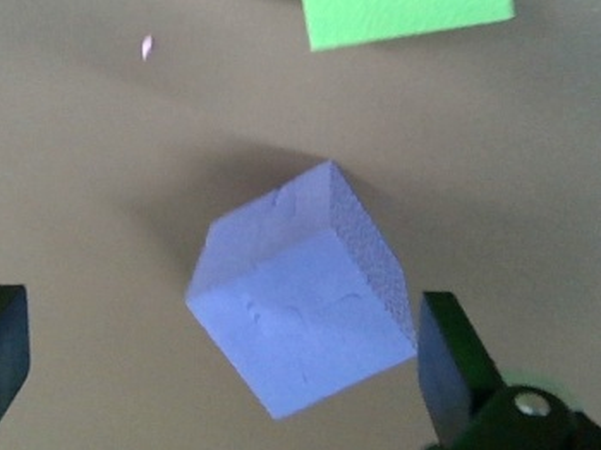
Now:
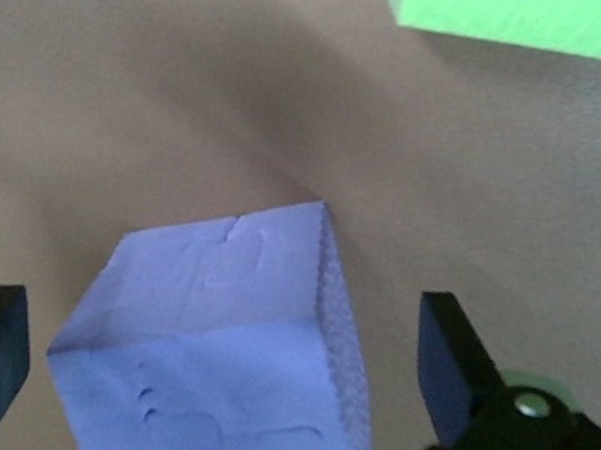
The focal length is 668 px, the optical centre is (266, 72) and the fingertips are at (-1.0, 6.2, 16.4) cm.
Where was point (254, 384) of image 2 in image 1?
[311, 280]
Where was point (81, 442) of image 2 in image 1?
[223, 347]
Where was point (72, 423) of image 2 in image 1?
[214, 338]
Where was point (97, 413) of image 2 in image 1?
[225, 327]
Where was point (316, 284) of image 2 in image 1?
[330, 210]
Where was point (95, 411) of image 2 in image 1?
[224, 326]
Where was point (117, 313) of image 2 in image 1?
[219, 266]
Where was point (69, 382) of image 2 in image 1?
[203, 313]
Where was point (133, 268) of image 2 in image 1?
[222, 241]
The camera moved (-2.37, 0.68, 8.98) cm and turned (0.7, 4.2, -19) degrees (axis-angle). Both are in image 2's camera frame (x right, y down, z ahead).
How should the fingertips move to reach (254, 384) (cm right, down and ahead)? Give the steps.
Match in image 1: (311, 280)
Lens distortion: small
Without the rotation = (311, 280) rotated by (-0.7, -4.2, 19) degrees = (191, 284)
Disparity in y = 284 - 384 = -100 px
Pixels from centre = 284 - 72 = 212 px
Depth = (focal length × move down - pixels from centre × move ahead) / disparity = (668 × 0.68 - 212 × 8.98) / (-100) = (454.24 - 1903.76) / (-100) = -1449.52 / (-100) = 14.5 cm
Right of the camera = (x - centre x) × depth / focal length = (254 - 266) × 14.5 / 668 = -0.3 cm
Down from the camera = (y - centre y) × depth / focal length = (384 - 72) × 14.5 / 668 = 6.8 cm
From the fingertips = (right, down, depth) - fingertips = (-0.3, 6.8, 14.5) - (-1.0, 6.2, 16.4) = (0.7, 0.6, -1.9) cm
Would the fingertips close on that exact spot? yes
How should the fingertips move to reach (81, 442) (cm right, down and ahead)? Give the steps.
Match in image 1: (223, 347)
Lens distortion: small
Without the rotation = (223, 347) rotated by (-0.7, -4.2, 19) degrees = (84, 322)
Disparity in y = 322 - 442 = -120 px
Pixels from centre = 322 - 72 = 250 px
Depth = (focal length × move down - pixels from centre × move ahead) / disparity = (668 × 0.68 - 250 × 8.98) / (-120) = (454.24 - 2245) / (-120) = -1790.76 / (-120) = 14.9 cm
Right of the camera = (x - centre x) × depth / focal length = (81 - 266) × 14.9 / 668 = -4.1 cm
Down from the camera = (y - centre y) × depth / focal length = (442 - 72) × 14.9 / 668 = 8.3 cm
From the fingertips = (right, down, depth) - fingertips = (-4.1, 8.3, 14.9) - (-1.0, 6.2, 16.4) = (-3.1, 2.1, -1.5) cm
Would the fingertips close on that exact spot? no
